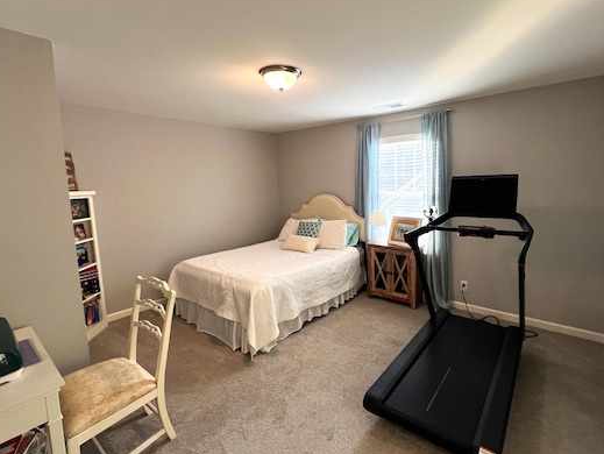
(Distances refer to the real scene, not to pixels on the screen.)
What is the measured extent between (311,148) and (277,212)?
135 cm

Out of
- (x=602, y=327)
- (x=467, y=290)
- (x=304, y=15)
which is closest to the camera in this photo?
(x=304, y=15)

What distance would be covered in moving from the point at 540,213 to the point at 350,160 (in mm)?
2414

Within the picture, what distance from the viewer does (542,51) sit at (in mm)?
1899

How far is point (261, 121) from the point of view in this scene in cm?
418

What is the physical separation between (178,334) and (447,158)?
139 inches

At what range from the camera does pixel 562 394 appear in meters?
2.05

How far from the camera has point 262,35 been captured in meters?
1.74

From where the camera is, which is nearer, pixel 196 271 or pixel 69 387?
pixel 69 387

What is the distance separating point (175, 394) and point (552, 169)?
12.6 feet

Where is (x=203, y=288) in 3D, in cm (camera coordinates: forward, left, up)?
(320, 100, -62)

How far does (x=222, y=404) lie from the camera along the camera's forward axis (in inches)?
88.4

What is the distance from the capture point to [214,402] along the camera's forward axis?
2275mm

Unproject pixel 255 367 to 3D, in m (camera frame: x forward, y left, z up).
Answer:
(2.65, 0.38, -1.20)

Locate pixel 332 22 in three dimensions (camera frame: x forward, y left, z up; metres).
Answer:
(1.59, -0.17, 1.14)

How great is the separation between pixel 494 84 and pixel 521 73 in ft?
0.94

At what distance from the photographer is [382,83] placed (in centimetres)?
257

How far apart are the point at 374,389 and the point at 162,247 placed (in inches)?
125

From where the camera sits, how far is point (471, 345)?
2419 mm

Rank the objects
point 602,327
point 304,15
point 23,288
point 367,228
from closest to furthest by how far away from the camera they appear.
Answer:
point 304,15, point 23,288, point 602,327, point 367,228

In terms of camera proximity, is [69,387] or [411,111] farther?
[411,111]

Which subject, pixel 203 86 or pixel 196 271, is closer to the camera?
pixel 203 86

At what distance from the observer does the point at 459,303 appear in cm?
348
